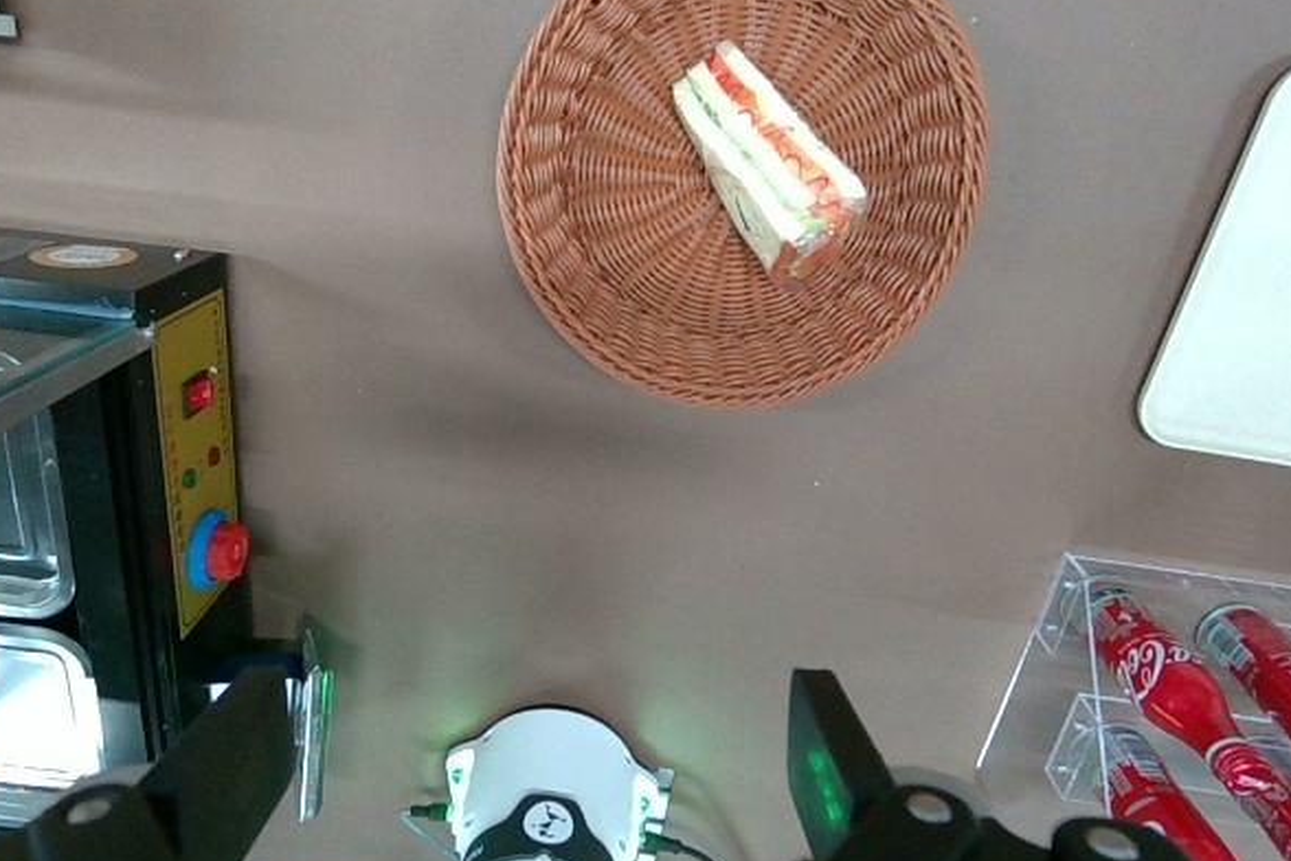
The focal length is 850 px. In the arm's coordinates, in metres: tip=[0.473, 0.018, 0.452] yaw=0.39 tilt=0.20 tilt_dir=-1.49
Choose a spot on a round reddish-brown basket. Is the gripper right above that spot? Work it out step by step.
Round reddish-brown basket: at (607, 247)
Going straight down, the gripper lands at: (625, 262)
Gap right in the picture ≈ -0.013 m
Gap up in the picture ≈ 0.011 m
Picture right, in the arm's axes = (cos(yaw), sin(yaw)) = (cos(0.39), sin(0.39)) = (0.925, 0.380)
Picture up, in the arm's axes = (-sin(yaw), cos(yaw)) = (-0.380, 0.925)
Move = gap right · picture right + gap up · picture up = -0.013 · (0.925, 0.380) + 0.011 · (-0.380, 0.925) = (-0.016, 0.005) m
Goal = tip + move = (0.473, 0.018) + (-0.016, 0.005) = (0.457, 0.023) m
Length of the move = √((-0.016)² + 0.005²) = 0.017 m
Lined up (within 0.02 m)? 0.017 < 0.02, so yes
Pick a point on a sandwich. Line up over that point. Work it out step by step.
Sandwich: at (769, 170)
Going straight down, the gripper lands at: (625, 262)
Gap right in the picture ≈ 0.081 m
Gap up in the picture ≈ 0.067 m
Picture right, in the arm's axes = (cos(yaw), sin(yaw)) = (cos(0.39), sin(0.39)) = (0.925, 0.380)
Picture up, in the arm's axes = (-sin(yaw), cos(yaw)) = (-0.380, 0.925)
Move = gap right · picture right + gap up · picture up = 0.081 · (0.925, 0.380) + 0.067 · (-0.380, 0.925) = (0.049, 0.093) m
Goal = tip + move = (0.473, 0.018) + (0.049, 0.093) = (0.522, 0.111) m
Length of the move = √(0.049² + 0.093²) = 0.105 m
Lined up already (within 0.02 m)? 0.105 ≥ 0.02, so no
